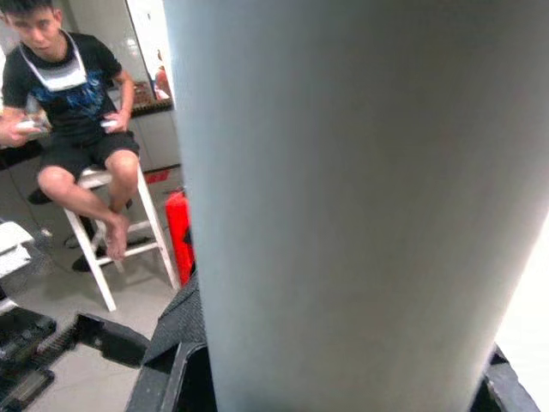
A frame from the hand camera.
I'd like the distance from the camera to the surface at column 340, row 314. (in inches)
2.1 in
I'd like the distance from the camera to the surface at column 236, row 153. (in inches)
1.8 in
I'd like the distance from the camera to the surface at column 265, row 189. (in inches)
1.8 in
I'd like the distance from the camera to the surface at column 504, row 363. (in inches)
2.6 in
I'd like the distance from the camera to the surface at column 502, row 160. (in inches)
1.7 in
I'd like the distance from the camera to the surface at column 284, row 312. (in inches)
2.1 in
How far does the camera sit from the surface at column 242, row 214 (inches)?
1.9 in
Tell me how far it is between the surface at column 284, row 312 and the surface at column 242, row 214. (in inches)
0.7 in
